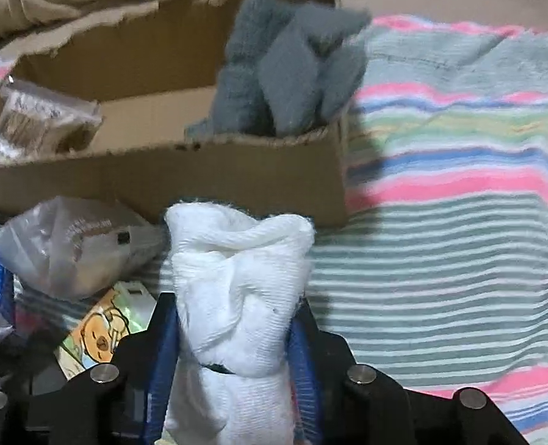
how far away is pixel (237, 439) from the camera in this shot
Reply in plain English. It's 4.1 inches away.
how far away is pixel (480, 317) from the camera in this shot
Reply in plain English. It's 5.4 inches away.
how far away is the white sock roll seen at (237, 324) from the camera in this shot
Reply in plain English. It's 4.2 inches away.
